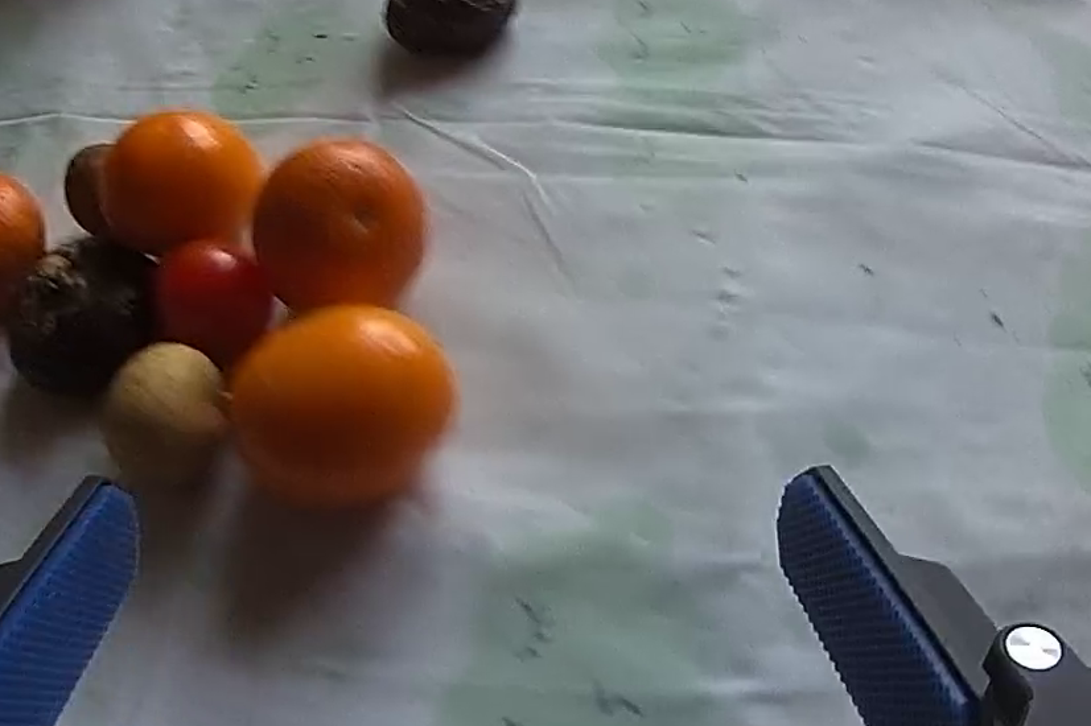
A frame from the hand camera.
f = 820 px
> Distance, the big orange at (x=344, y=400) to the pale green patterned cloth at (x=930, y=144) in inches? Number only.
6.5
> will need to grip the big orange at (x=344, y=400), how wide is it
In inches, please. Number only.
1.6
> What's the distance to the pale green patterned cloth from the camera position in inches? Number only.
7.5
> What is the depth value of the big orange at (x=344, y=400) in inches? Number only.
5.3
